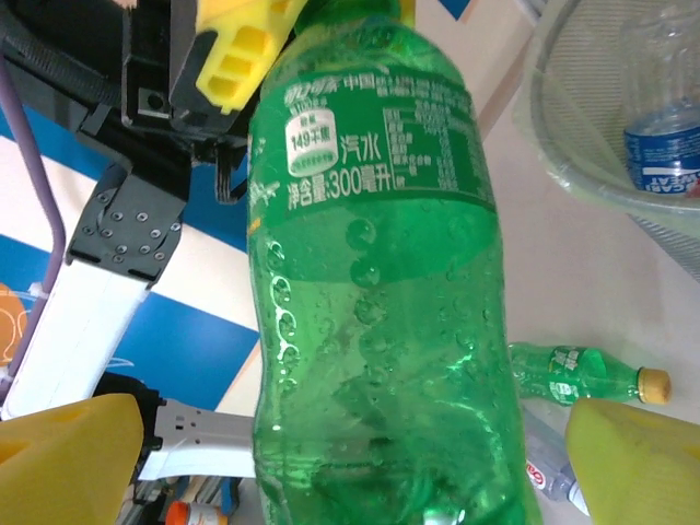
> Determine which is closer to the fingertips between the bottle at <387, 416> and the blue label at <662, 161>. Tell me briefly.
The bottle.
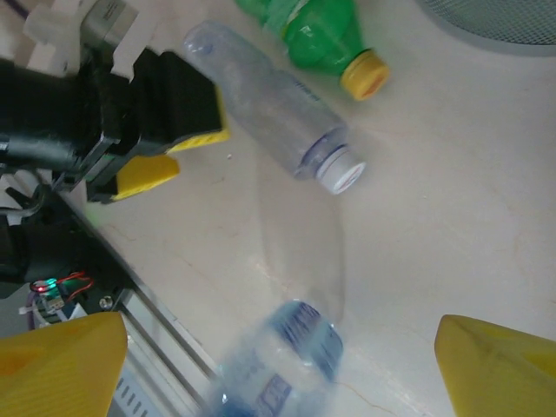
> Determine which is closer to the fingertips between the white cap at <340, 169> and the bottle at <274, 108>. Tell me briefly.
The white cap.
